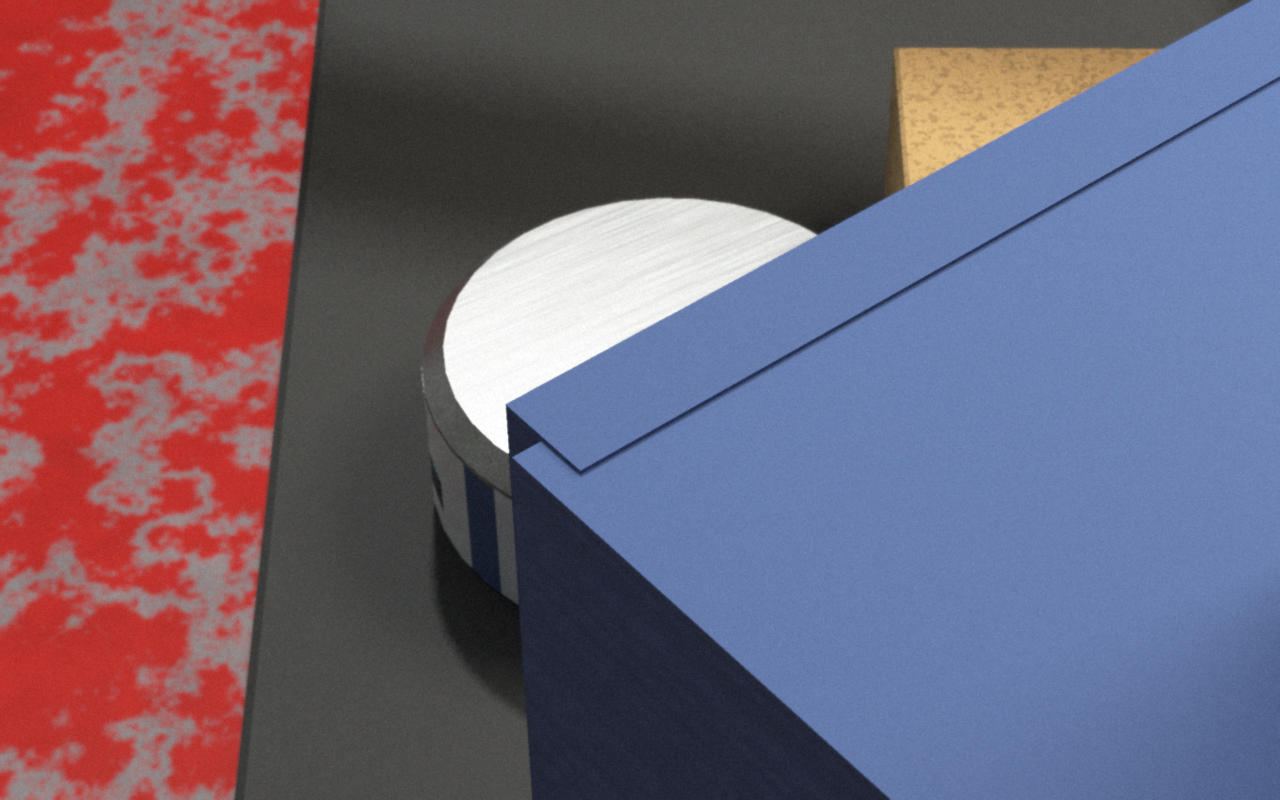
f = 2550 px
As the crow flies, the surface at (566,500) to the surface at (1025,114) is 0.259 m.
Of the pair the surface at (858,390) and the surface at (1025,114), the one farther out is the surface at (1025,114).
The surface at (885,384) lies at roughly 0.242 m from the camera.
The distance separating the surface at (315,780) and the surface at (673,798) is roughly 0.183 m.
